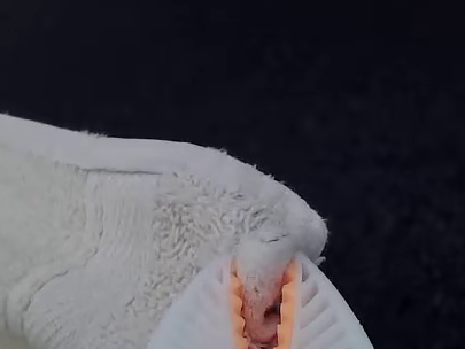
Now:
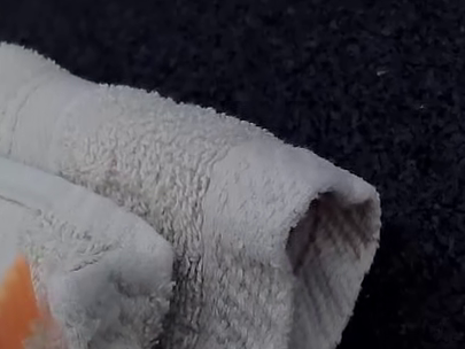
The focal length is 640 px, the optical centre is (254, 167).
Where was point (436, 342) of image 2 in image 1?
out of view
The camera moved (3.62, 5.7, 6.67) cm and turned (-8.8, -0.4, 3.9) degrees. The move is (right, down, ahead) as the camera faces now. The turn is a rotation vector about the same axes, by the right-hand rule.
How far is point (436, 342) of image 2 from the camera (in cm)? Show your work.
In image 1: out of view, so can't triangulate
Depth by eye ≈ 11.1 cm
